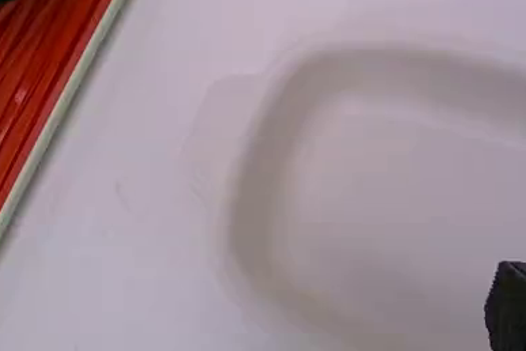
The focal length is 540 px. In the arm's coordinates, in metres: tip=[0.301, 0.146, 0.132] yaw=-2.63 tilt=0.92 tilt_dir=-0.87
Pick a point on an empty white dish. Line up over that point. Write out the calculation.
Empty white dish: at (267, 161)
Going straight down, the gripper lands at: (328, 327)
Error right in the picture ≈ -0.022 m
Error up in the picture ≈ 0.075 m
Picture right, in the arm's axes = (cos(yaw), sin(yaw)) = (cos(-2.63), sin(-2.63)) = (-0.872, -0.490)
Picture up, in the arm's axes = (-sin(yaw), cos(yaw)) = (0.490, -0.872)
Move = error right × picture right + error up × picture up = -0.022 × (-0.872, -0.490) + 0.075 × (0.490, -0.872) = (0.056, -0.055) m
Target = tip + move = (0.301, 0.146) + (0.056, -0.055) = (0.357, 0.091) m
Distance to move = √(0.056² + (-0.055)²) = 0.078 m
Already lined up (within 0.02 m)? 0.078 ≥ 0.02, so no
